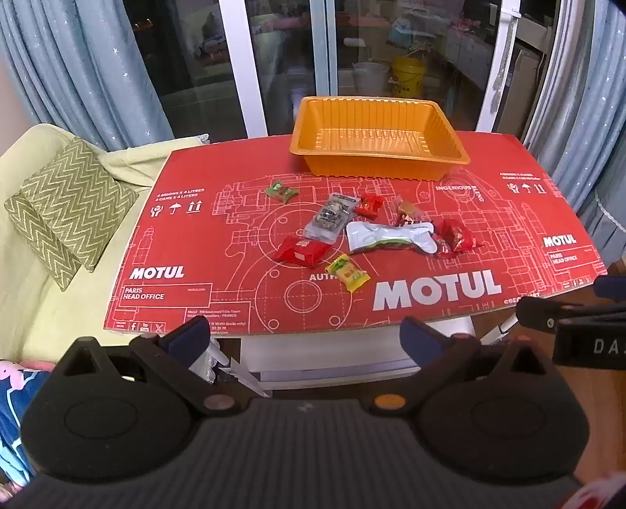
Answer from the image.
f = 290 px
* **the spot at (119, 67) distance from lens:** 722mm.
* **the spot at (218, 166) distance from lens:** 505mm.
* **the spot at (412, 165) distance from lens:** 410mm.
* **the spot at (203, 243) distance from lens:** 393mm.
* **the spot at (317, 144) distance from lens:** 523mm.
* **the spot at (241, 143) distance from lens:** 548mm.
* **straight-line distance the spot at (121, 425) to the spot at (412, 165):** 449mm.
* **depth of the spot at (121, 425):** 44mm.
